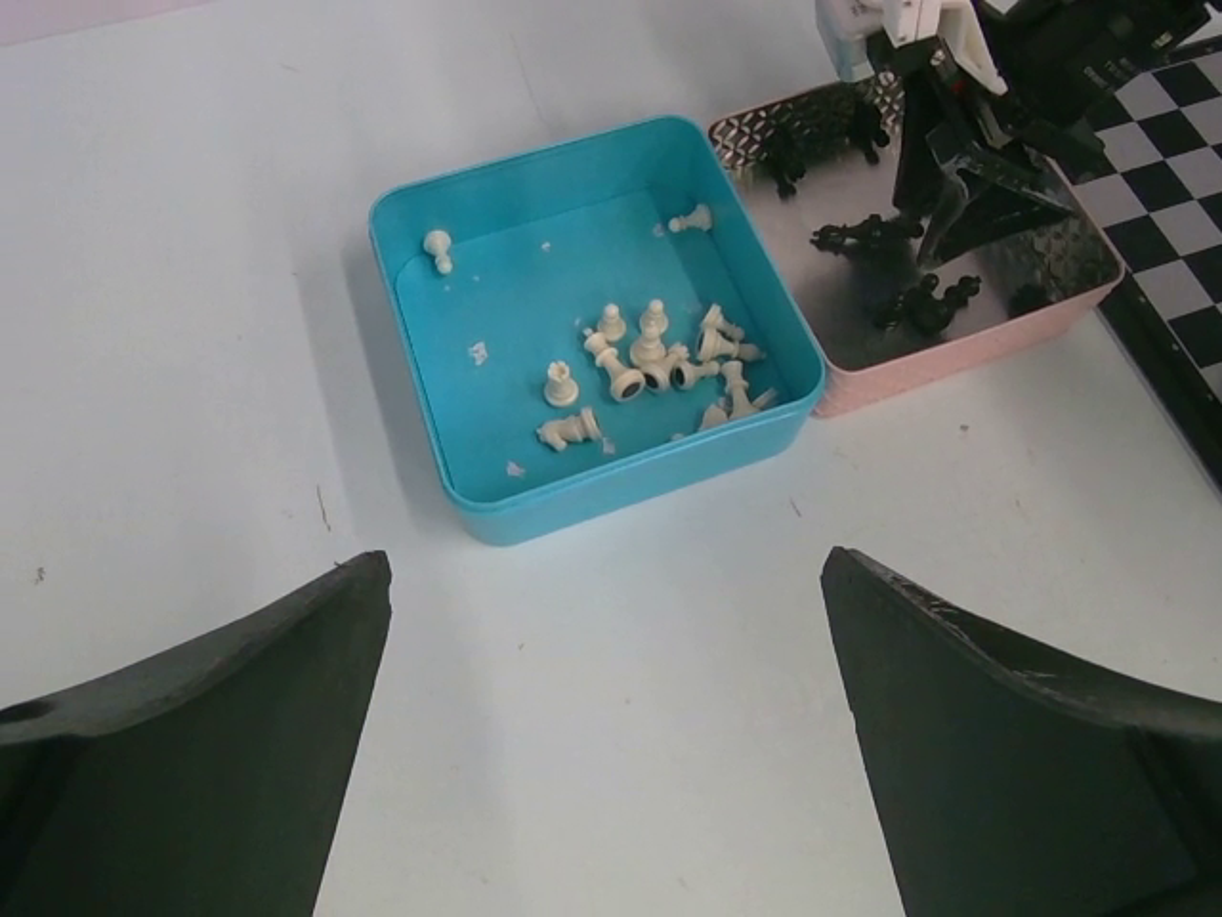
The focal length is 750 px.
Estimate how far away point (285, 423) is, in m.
0.395
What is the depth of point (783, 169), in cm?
44.6
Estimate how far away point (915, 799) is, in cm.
10.5
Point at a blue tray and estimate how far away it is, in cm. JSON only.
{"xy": [558, 228], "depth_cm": 43.6}
